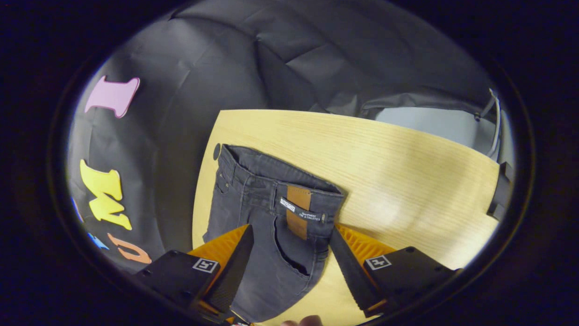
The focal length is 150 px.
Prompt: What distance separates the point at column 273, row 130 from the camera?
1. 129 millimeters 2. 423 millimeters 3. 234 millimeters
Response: 3

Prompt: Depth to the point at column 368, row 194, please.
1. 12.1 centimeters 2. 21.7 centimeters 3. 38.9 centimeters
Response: 1

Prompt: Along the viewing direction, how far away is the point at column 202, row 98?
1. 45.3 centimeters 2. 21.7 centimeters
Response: 1

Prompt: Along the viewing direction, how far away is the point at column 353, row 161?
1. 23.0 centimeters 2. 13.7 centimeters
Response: 2

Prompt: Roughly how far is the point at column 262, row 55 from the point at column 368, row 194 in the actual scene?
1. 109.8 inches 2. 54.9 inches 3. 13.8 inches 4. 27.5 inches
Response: 4

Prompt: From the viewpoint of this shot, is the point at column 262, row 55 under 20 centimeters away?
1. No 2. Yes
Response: 1

